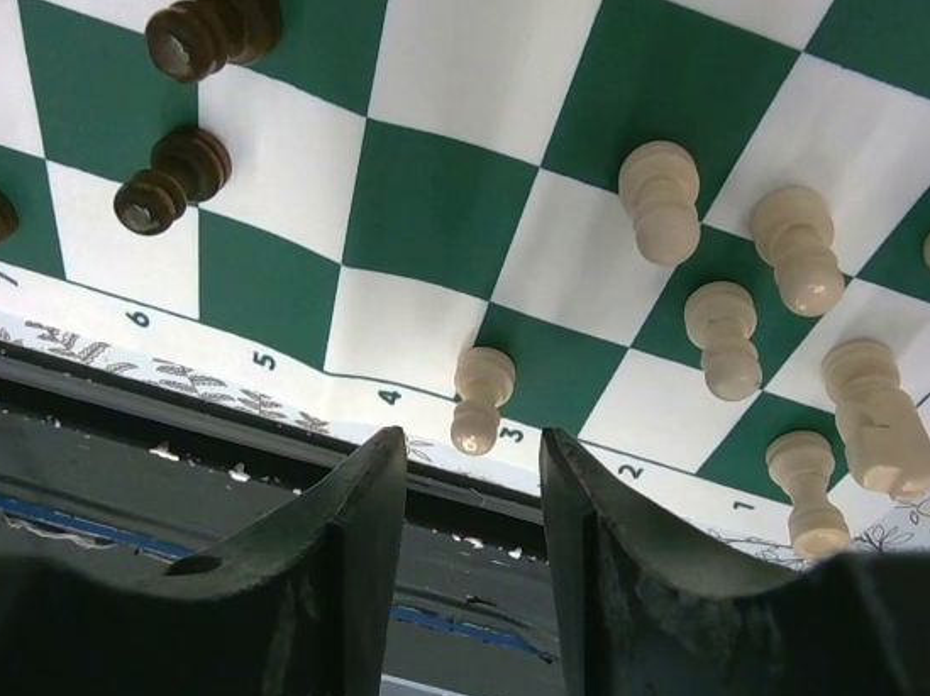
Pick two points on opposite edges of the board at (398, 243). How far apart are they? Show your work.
True size ≈ 22.2 cm
Opposite edges: (2, 243), (920, 243)
Apparent size = 920 − 2 = 918 px
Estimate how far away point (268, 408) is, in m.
0.204
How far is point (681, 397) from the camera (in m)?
0.176
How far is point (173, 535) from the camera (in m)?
0.260
